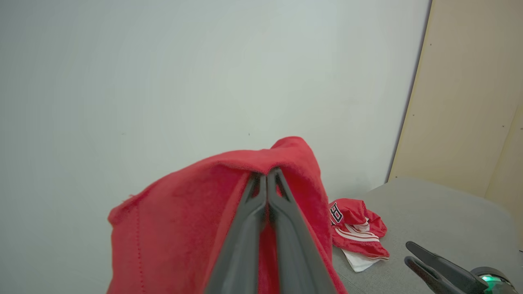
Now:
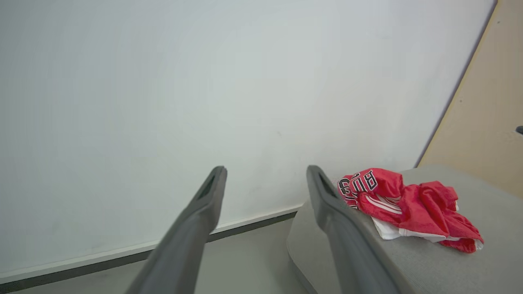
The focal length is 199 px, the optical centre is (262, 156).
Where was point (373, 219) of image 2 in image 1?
[344, 251]
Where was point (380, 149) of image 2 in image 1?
[350, 170]
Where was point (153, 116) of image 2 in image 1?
[120, 184]
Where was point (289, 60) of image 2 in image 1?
[247, 111]
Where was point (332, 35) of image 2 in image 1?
[283, 83]
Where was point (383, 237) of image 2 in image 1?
[355, 269]
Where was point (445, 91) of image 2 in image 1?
[397, 108]
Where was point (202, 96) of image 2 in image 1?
[168, 157]
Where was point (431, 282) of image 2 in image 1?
out of view
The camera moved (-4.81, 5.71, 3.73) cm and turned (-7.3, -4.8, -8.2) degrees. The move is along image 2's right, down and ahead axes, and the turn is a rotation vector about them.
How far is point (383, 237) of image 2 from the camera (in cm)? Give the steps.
Same point in image 1: (355, 269)
Lens distortion: small
Corrected for the turn = (355, 269) rotated by (7.3, 4.8, 8.2) degrees = (354, 254)
Parallax in x = 354 − 383 = -29 px
Pixels from centre = 354 − 262 = 92 px
Depth = (focal length × move right − pixels from centre × move ahead) ÷ parallax = (199 × (-4.81) − 92 × 3.73) ÷ (-29) = (-957.19 − 343.16) ÷ (-29) = -1300.35 ÷ (-29) = 44.8 cm
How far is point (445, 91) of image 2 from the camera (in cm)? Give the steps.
Same point in image 1: (397, 108)
Lens distortion: too large to triangulate
Depth ≈ 126.5 cm
